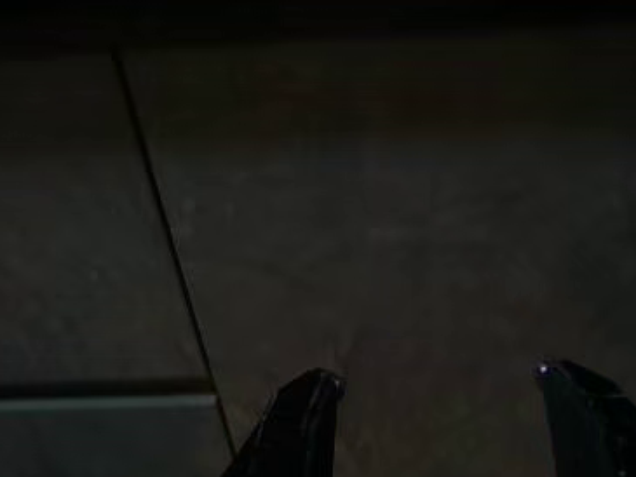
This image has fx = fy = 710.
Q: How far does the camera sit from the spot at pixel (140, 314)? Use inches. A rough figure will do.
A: Estimated at 13 in.
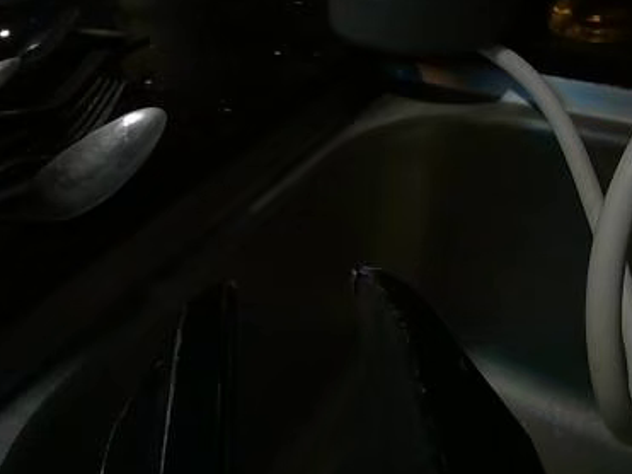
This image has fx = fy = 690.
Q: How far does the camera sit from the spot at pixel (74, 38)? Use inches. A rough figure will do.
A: Estimated at 15 in.
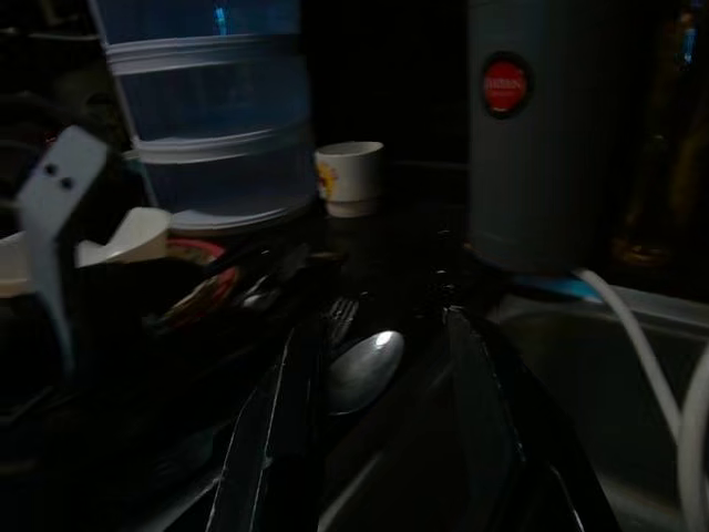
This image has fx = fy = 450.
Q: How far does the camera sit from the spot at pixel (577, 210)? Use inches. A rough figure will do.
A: Estimated at 14 in.
